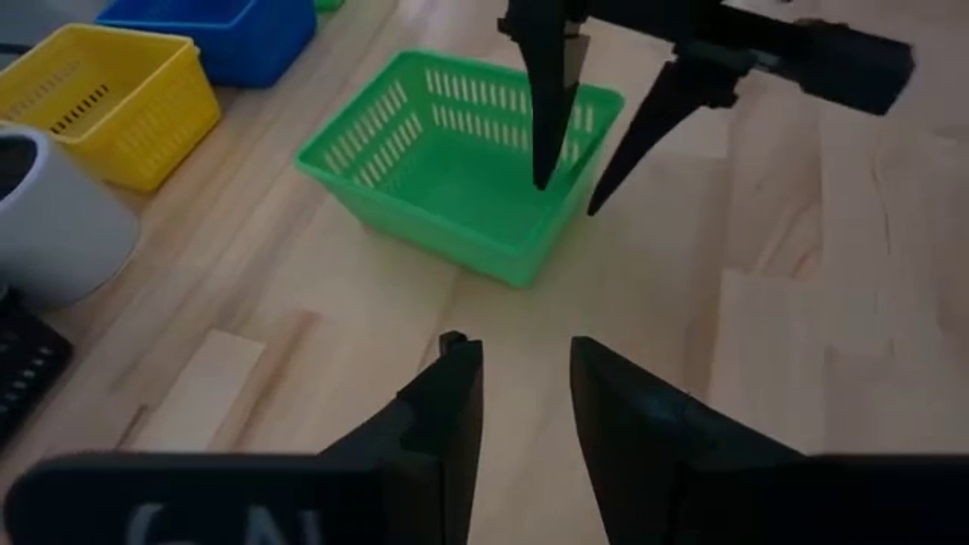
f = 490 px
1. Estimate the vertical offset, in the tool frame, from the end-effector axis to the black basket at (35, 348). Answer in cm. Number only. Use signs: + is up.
-8
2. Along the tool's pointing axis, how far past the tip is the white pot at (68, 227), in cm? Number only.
19
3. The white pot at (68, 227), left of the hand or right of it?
left
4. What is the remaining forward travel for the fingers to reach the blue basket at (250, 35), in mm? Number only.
331
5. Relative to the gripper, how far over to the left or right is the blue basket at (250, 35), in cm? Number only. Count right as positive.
-20
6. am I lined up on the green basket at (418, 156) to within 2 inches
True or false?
False.
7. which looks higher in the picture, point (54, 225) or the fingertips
Point (54, 225).
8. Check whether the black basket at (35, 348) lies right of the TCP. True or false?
False.
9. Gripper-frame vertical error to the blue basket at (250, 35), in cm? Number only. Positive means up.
10
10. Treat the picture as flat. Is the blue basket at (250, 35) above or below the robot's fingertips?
Above.
